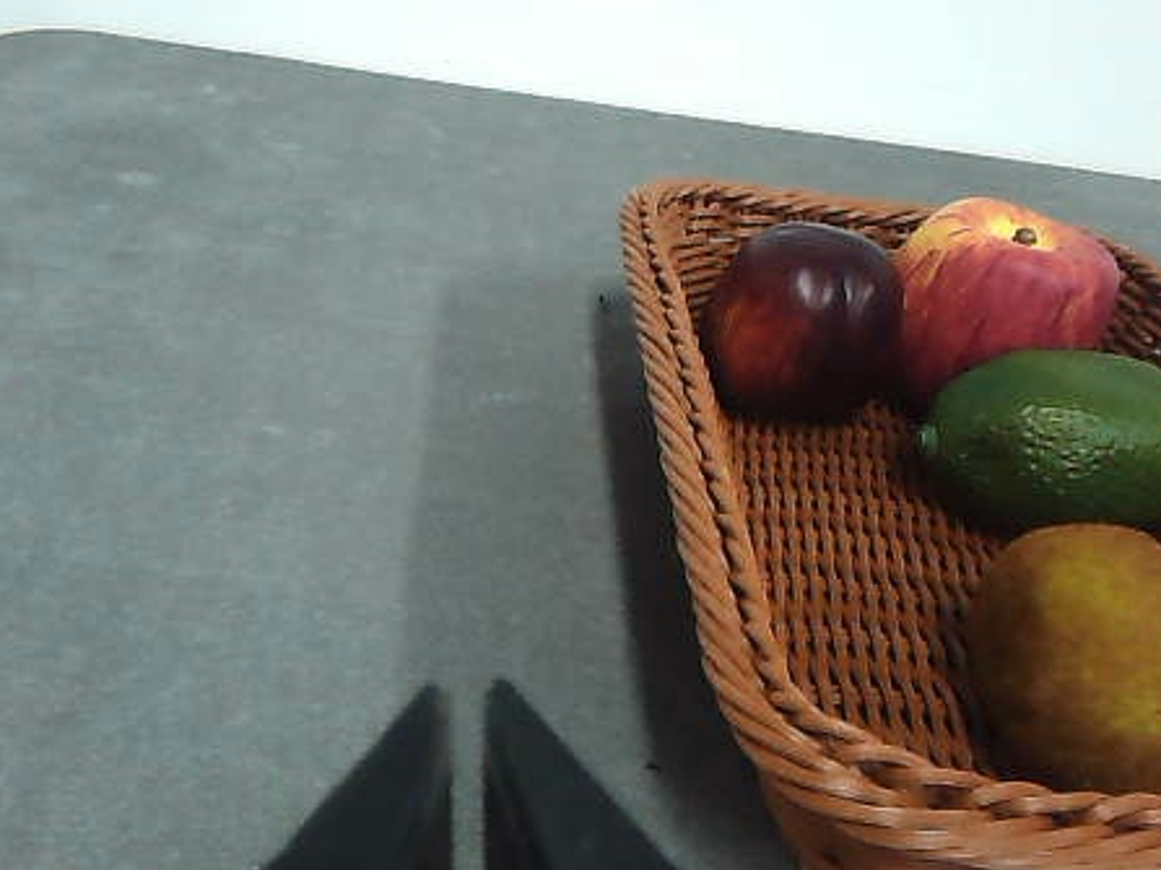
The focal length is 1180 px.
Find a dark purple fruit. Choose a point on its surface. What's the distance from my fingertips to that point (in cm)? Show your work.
Where the fingertips would meet: pixel (478, 719), depth ≈ 12.3 cm
Dark purple fruit: pixel (806, 320), depth ≈ 36.8 cm
Forward = object depth - fingertip depth = 36.8 - 12.3 = 24.5 cm
Right of the fingertips ≈ 10.4 cm
Down from the fingertips ≈ -6.6 cm
Distance = √(forward² + right² + down²) = √(24.5² + 10.4² + (-6.6)²) = 27.4 cm
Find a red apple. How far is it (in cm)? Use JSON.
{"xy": [1001, 284], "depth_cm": 37.0}
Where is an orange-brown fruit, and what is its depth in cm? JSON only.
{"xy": [1123, 658], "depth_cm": 25.0}
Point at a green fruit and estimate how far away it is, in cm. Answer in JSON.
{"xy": [1071, 437], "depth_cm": 33.1}
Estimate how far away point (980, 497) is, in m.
0.35
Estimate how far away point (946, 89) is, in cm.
70.6
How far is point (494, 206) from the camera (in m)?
0.56
